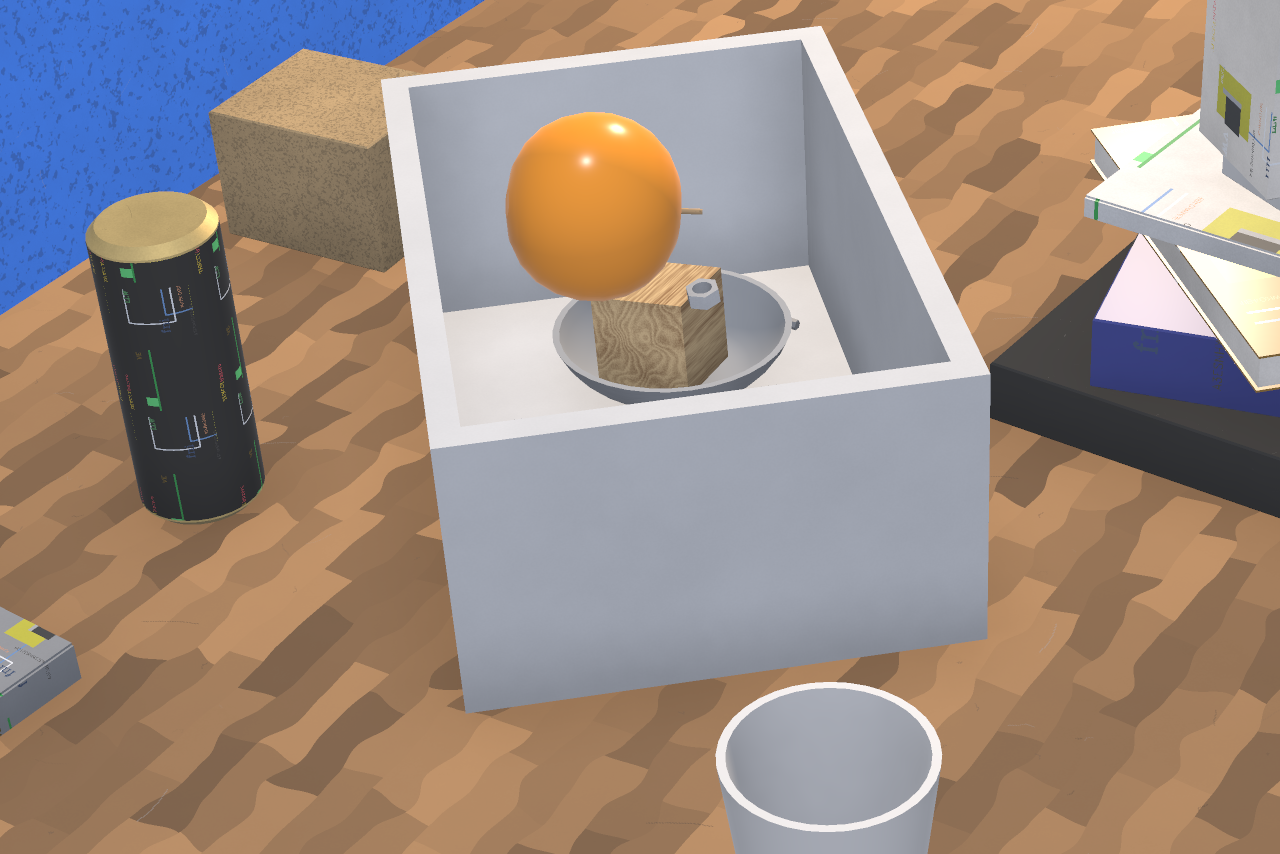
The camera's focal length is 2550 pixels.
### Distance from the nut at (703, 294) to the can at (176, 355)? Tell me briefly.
About 22.0 centimetres, straight-line.

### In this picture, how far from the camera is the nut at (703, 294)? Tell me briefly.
107.1 centimetres or so.

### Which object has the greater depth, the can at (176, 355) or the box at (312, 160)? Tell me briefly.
The box, it's more distant.

